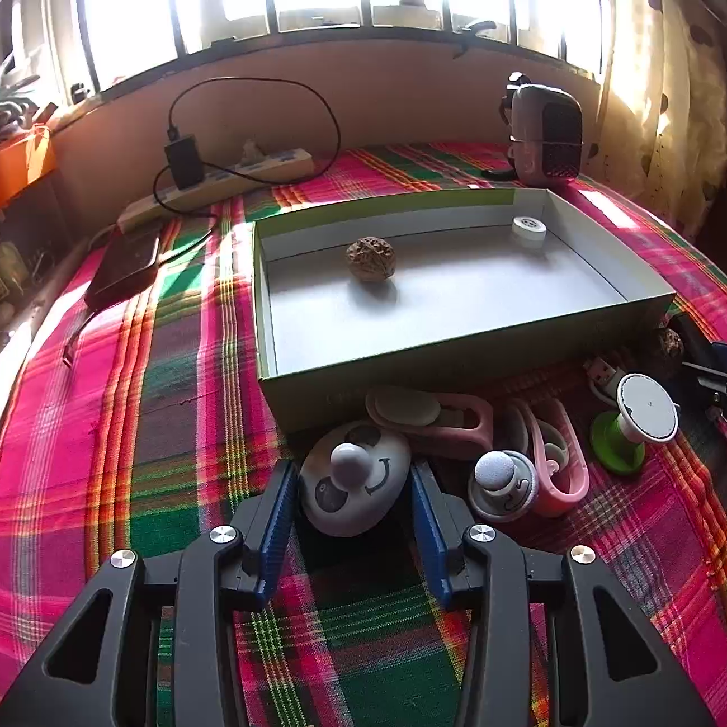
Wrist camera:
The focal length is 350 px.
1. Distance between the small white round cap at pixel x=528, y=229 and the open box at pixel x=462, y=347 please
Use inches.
5.9 inches
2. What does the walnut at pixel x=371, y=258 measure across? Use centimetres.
2.7 centimetres
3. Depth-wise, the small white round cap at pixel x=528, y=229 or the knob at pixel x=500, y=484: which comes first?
The knob
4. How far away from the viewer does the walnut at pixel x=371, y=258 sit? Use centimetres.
18.9 centimetres
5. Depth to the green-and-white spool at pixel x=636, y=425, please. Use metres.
0.094 metres
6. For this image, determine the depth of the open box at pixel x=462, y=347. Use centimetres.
12.7 centimetres
